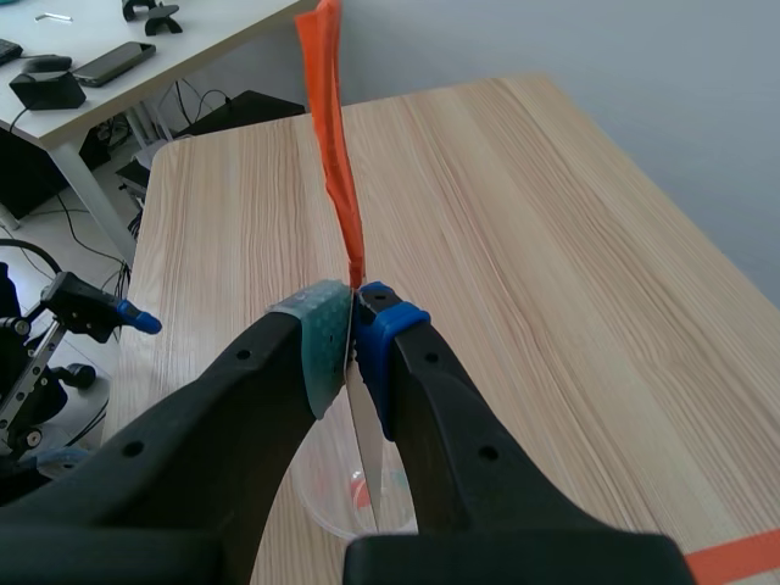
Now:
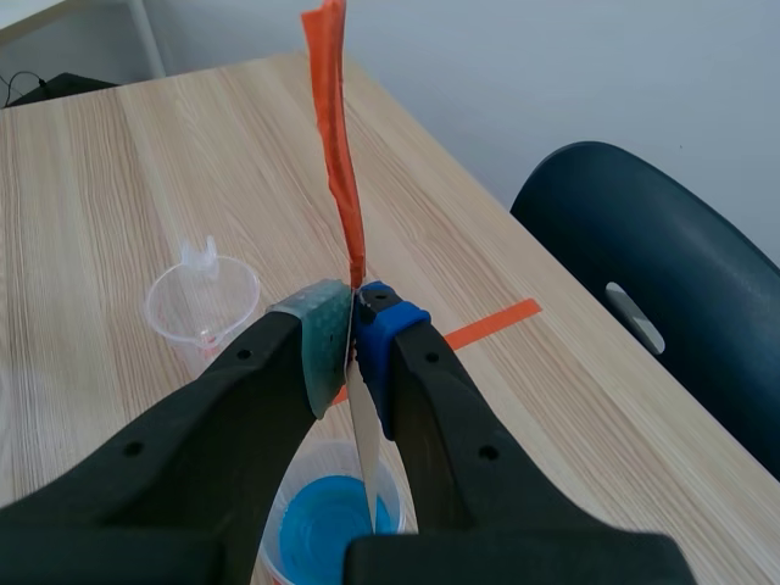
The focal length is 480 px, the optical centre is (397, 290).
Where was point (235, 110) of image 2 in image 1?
[417, 149]
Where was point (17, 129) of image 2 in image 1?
[193, 161]
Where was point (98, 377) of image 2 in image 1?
hidden
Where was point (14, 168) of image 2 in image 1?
[183, 206]
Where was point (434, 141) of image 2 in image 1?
[675, 209]
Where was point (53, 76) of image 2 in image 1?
[238, 93]
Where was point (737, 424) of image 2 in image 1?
out of view
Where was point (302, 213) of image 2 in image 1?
[494, 300]
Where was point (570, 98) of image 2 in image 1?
out of view
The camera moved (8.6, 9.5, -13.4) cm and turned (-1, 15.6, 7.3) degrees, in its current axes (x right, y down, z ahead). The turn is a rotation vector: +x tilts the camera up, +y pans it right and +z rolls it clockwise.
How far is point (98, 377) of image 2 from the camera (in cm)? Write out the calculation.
Match in image 1: hidden, so can't triangulate
Depth: about 44.9 cm
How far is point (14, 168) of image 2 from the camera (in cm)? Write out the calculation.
Match in image 1: (183, 206)
Lens distortion: too large to triangulate
Depth: about 64.6 cm
